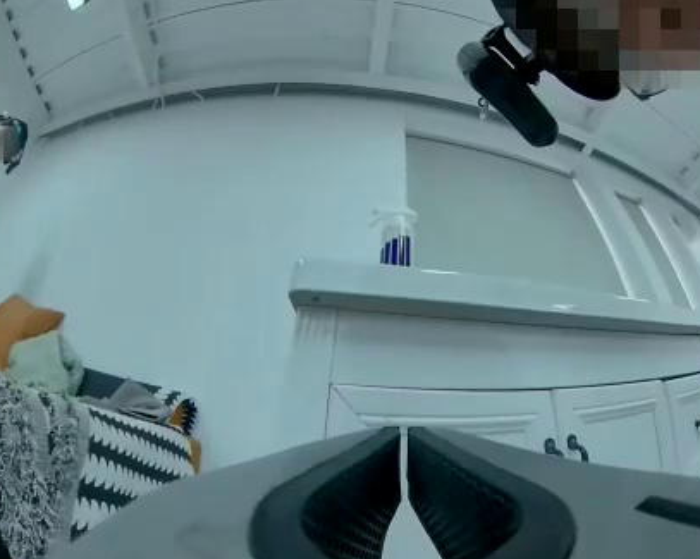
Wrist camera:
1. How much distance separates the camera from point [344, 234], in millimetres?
It's roughly 1103 millimetres from the lens.
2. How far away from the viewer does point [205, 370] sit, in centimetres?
Looks like 80.2 centimetres.
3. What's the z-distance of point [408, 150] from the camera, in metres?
Around 1.728 metres.
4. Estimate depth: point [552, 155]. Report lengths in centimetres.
169.4 centimetres from the camera.
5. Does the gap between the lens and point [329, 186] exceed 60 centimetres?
Yes.
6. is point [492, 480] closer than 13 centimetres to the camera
Yes.
